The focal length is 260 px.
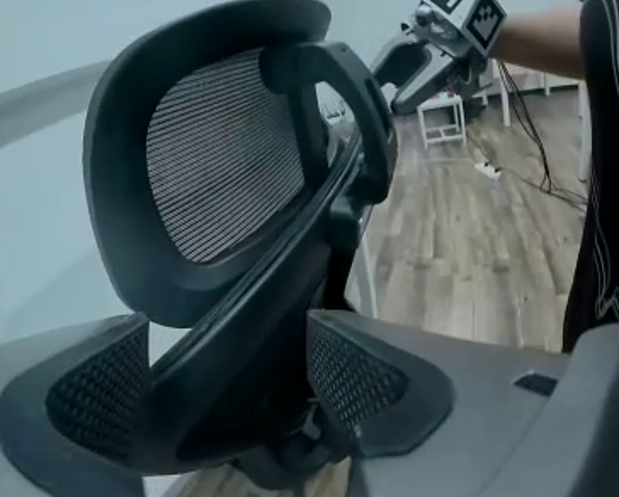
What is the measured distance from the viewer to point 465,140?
227.8 centimetres

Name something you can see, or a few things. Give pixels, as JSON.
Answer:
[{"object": "office chair", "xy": [210, 165]}]

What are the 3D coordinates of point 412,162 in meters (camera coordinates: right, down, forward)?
(0.975, -0.744, 2.332)

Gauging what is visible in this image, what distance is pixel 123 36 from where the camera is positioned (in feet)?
2.217

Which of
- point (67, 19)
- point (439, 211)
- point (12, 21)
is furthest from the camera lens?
point (439, 211)

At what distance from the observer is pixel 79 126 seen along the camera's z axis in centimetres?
67.5

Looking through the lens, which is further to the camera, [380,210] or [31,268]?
[380,210]

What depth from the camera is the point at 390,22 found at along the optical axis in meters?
2.525

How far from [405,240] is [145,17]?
1938 mm

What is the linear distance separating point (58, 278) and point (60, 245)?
0.443 ft

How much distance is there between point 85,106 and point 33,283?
2.552 ft

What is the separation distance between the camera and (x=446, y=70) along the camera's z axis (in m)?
0.260

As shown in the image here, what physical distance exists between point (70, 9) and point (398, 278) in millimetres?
2048

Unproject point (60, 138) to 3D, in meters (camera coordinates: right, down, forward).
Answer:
(-0.945, -0.392, 0.619)

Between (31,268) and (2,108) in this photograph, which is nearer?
(2,108)

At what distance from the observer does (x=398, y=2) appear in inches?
91.55

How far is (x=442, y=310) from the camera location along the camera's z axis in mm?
1237

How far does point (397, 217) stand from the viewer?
6.099 ft
